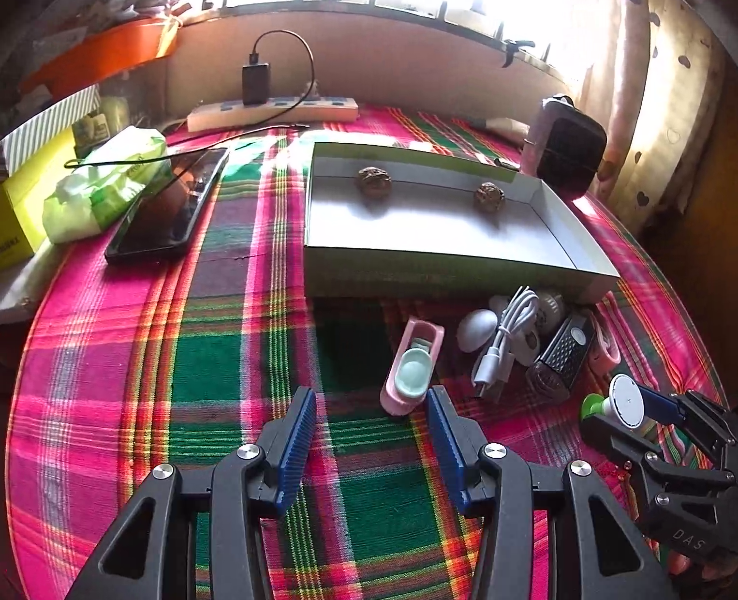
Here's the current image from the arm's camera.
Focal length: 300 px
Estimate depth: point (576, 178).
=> About 0.306 m from the camera.
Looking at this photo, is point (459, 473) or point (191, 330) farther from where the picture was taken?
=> Point (191, 330) lies farther out.
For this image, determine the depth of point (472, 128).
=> That's 0.493 m.
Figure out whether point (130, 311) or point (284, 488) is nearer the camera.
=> Point (284, 488), it seems.
